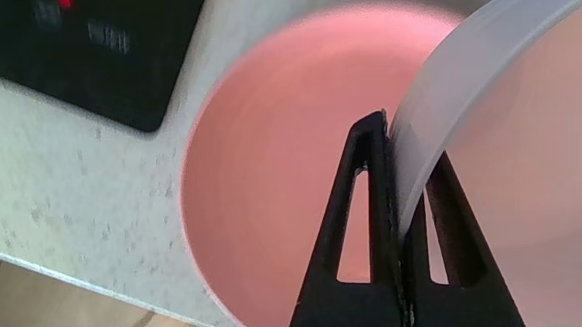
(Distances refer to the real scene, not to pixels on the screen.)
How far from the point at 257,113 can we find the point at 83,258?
13.8 cm

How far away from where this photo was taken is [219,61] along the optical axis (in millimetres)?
274

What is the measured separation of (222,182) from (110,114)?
0.242 feet

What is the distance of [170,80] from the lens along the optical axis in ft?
0.91

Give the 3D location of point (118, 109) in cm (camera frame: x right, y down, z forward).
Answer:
(-9.4, -3.0, 28.6)

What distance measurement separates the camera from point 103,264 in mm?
306

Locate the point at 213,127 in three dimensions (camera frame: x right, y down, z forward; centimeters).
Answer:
(-3.9, -1.9, 26.3)

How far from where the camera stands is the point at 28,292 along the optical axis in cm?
127.5

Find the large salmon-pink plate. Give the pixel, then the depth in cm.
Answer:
[274, 178], 27.6 cm

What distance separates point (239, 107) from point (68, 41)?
10.1 centimetres

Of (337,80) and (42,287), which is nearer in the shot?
(337,80)

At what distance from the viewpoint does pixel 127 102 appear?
284 mm

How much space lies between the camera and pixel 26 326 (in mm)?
1297

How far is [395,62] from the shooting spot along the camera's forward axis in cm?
26.8

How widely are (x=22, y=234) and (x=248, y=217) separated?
0.14 meters

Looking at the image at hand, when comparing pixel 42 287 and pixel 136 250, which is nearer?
pixel 136 250

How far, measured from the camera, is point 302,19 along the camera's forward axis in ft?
0.87

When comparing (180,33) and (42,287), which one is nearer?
(180,33)
